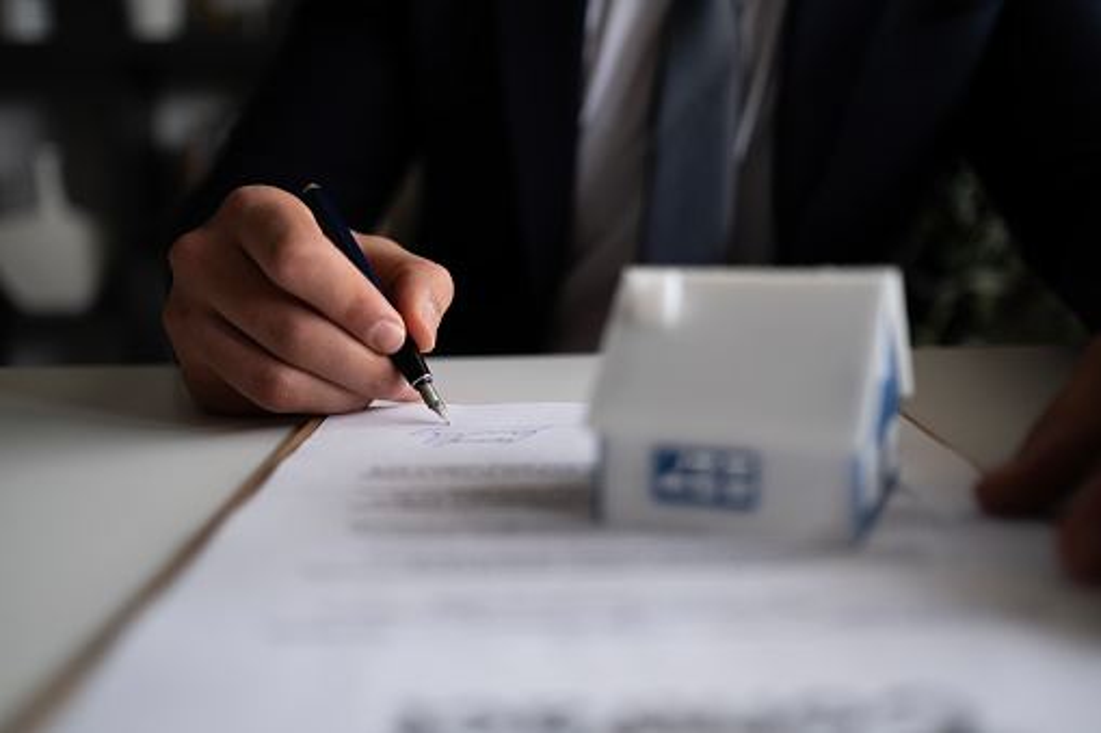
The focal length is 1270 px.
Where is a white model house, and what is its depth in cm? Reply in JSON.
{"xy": [751, 401], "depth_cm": 31.8}
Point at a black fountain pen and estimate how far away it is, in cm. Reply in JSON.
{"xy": [362, 262], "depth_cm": 44.2}
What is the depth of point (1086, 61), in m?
0.621
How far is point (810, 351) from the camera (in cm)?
32.3
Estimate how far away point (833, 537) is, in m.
0.322
